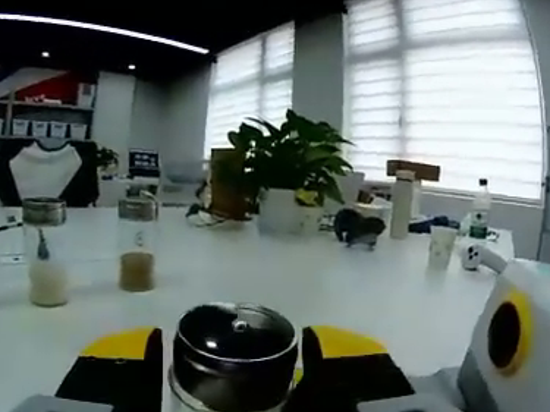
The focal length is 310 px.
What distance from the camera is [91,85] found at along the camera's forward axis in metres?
4.04

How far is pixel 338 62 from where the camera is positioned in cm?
257.7

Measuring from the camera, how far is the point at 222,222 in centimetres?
101.0

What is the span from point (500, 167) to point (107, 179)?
10.625 feet

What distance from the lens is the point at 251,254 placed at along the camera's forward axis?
646mm

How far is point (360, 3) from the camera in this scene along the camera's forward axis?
7.704 ft

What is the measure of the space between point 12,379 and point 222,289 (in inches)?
12.25

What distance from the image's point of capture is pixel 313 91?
2.81 m

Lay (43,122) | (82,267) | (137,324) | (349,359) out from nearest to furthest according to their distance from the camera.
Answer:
(349,359)
(137,324)
(82,267)
(43,122)

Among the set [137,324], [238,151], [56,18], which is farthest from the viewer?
[56,18]

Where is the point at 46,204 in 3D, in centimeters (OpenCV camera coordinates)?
(-24.1, 0.1, 26.2)

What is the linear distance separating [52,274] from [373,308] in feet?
1.35

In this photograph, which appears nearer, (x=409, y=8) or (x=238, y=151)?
(x=238, y=151)

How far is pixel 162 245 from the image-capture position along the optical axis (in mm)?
626

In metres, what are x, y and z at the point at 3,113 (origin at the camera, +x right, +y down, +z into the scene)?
(-4.049, -1.385, 3.150)

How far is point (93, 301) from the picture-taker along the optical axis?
0.32 metres

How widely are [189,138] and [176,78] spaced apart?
54.37 inches

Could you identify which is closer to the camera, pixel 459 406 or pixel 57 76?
pixel 459 406

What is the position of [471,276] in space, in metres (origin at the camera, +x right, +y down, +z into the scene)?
(0.430, 0.153, 0.559)

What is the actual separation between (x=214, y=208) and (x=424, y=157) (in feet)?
5.58

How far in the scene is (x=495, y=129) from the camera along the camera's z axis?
1.65m

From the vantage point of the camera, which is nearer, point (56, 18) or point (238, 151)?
point (238, 151)

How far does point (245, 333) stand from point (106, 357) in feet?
0.15
